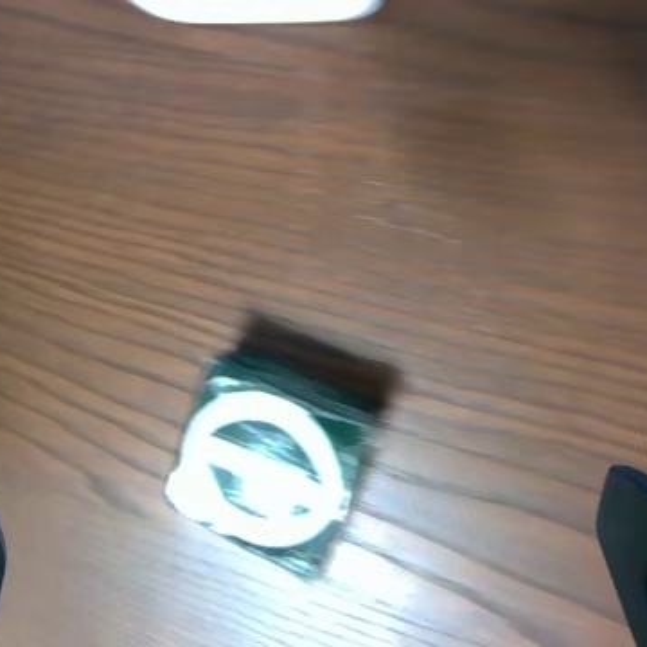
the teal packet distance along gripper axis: 9.8 centimeters
